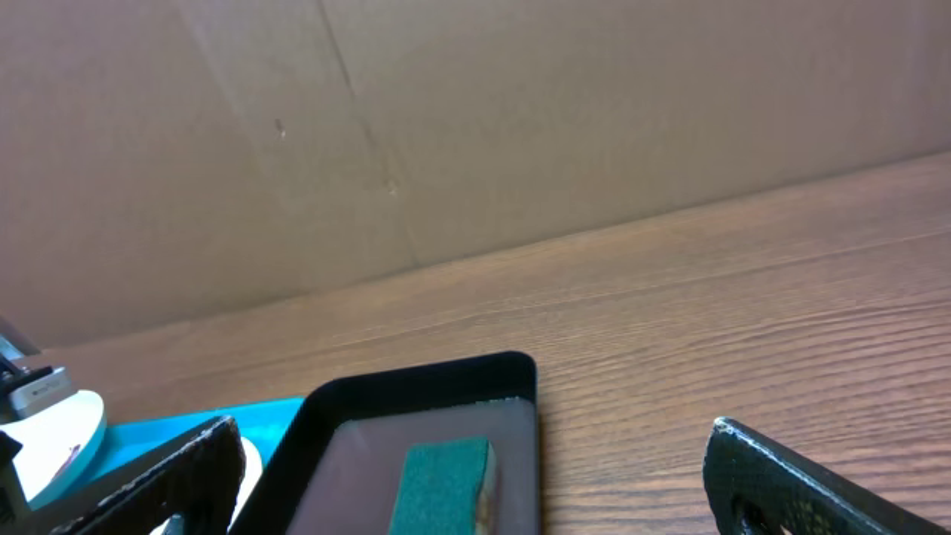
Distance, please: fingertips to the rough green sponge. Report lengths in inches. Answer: About 8 inches.
